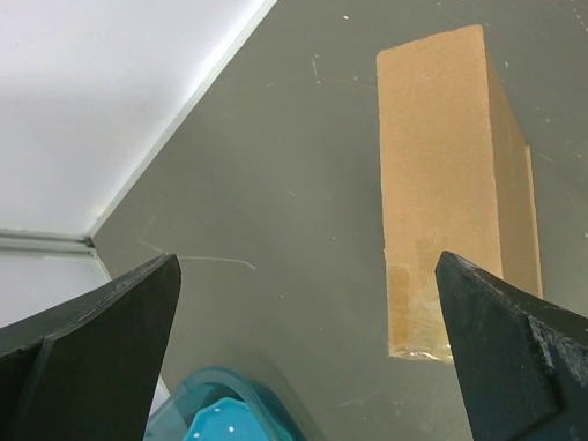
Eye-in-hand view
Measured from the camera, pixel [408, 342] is 0.243 metres away.
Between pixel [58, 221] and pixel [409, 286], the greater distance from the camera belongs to pixel [58, 221].
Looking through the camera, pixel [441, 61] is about 0.249 metres away.
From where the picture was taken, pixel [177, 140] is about 0.734 metres away.
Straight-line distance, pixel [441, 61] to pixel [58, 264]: 0.748 metres.
